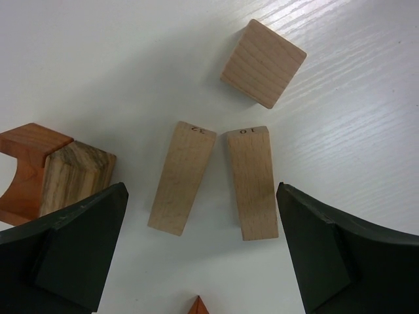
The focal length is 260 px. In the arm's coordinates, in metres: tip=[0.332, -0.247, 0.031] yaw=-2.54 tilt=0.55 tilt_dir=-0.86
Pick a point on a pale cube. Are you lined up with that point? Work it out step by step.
Pale cube: at (264, 63)
Where the gripper would land: (201, 182)
Error right in the picture ≈ 0.032 m
Error up in the picture ≈ 0.068 m
Picture right, in the arm's axes = (cos(yaw), sin(yaw)) = (cos(-2.54), sin(-2.54)) = (-0.824, -0.566)
Picture up, in the arm's axes = (-sin(yaw), cos(yaw)) = (0.566, -0.824)
Move = error right × picture right + error up × picture up = 0.032 × (-0.824, -0.566) + 0.068 × (0.566, -0.824) = (0.012, -0.074) m
Target = tip + move = (0.332, -0.247) + (0.012, -0.074) = (0.344, -0.321) m
Length of the move = √(0.012² + (-0.074)²) = 0.075 m
Lined up (within 0.02 m)? 0.075 ≥ 0.02, so no
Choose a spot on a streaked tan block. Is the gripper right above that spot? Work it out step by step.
Streaked tan block: at (76, 177)
Where the gripper would land: (201, 182)
Error right in the picture ≈ -0.071 m
Error up in the picture ≈ 0.008 m
Picture right, in the arm's axes = (cos(yaw), sin(yaw)) = (cos(-2.54), sin(-2.54)) = (-0.824, -0.566)
Picture up, in the arm's axes = (-sin(yaw), cos(yaw)) = (0.566, -0.824)
Move = error right × picture right + error up × picture up = -0.071 × (-0.824, -0.566) + 0.008 × (0.566, -0.824) = (0.063, 0.034) m
Target = tip + move = (0.332, -0.247) + (0.063, 0.034) = (0.395, -0.213) m
Length of the move = √(0.063² + 0.034²) = 0.072 m
Lined up (within 0.02 m)? 0.072 ≥ 0.02, so no
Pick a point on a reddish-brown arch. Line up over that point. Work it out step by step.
Reddish-brown arch: at (22, 167)
Where the gripper would land: (201, 182)
Error right in the picture ≈ -0.121 m
Error up in the picture ≈ 0.006 m
Picture right, in the arm's axes = (cos(yaw), sin(yaw)) = (cos(-2.54), sin(-2.54)) = (-0.824, -0.566)
Picture up, in the arm's axes = (-sin(yaw), cos(yaw)) = (0.566, -0.824)
Move = error right × picture right + error up × picture up = -0.121 × (-0.824, -0.566) + 0.006 × (0.566, -0.824) = (0.103, 0.064) m
Target = tip + move = (0.332, -0.247) + (0.103, 0.064) = (0.435, -0.183) m
Length of the move = √(0.103² + 0.064²) = 0.121 m
Lined up before moving (within 0.02 m)? 0.121 ≥ 0.02, so no
